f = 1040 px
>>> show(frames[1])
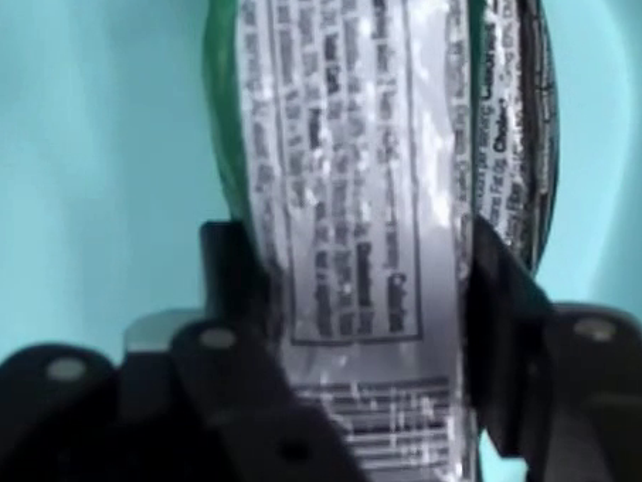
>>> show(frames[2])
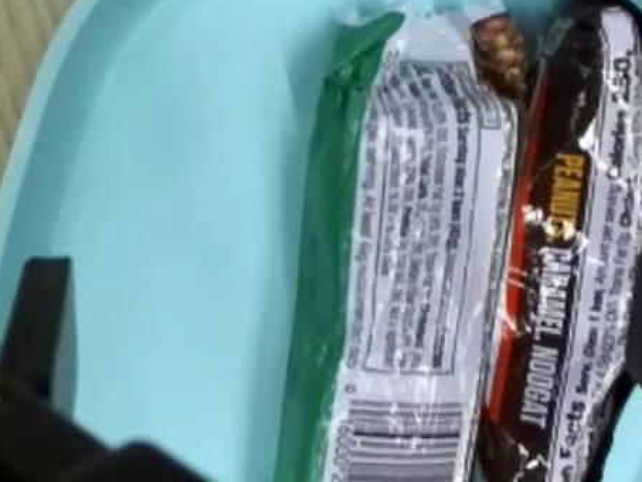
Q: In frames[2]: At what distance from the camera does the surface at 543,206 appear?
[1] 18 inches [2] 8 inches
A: [2] 8 inches
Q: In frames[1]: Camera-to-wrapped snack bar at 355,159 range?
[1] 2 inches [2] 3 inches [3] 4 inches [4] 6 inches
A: [4] 6 inches
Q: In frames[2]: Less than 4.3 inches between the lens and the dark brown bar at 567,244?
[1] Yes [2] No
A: [2] No
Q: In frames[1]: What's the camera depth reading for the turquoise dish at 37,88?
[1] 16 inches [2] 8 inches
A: [2] 8 inches
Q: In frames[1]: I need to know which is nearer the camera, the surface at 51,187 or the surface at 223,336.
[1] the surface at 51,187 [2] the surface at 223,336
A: [2] the surface at 223,336
